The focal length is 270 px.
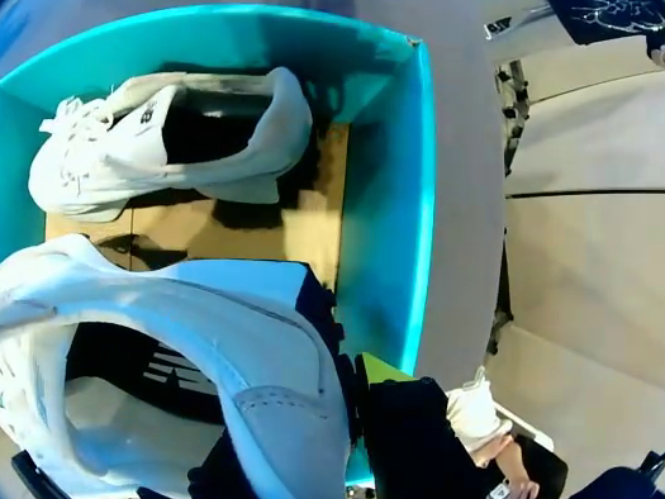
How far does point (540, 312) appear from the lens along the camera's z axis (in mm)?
974

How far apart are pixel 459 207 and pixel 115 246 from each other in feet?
1.273

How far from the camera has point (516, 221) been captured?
3.423ft

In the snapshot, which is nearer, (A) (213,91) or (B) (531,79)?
(A) (213,91)

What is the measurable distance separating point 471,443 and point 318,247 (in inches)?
36.55

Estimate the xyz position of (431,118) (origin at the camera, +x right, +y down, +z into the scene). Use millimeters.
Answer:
(53, -71, 126)

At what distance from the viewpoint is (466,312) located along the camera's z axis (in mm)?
317

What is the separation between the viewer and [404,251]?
142 millimetres

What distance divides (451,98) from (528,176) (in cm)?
103.6

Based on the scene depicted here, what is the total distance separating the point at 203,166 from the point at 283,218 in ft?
0.363

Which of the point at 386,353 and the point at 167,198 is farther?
the point at 167,198

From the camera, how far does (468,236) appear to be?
12.08 inches

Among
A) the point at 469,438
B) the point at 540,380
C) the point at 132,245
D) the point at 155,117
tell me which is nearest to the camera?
the point at 155,117

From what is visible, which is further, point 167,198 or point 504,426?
point 504,426

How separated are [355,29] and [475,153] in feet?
0.845

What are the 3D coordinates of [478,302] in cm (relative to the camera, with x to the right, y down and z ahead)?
(19.7, 7.1, 32.1)

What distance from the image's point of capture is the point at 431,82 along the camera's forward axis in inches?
4.91

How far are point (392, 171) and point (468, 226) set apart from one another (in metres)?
0.198

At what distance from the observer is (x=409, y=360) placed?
0.134 metres

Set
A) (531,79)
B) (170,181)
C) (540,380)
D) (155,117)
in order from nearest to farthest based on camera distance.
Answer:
(155,117) < (170,181) < (540,380) < (531,79)

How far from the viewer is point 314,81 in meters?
0.177

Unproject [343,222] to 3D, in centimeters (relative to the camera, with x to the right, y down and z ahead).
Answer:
(1.1, -2.6, 25.3)

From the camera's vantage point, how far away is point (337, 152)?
9.94 inches
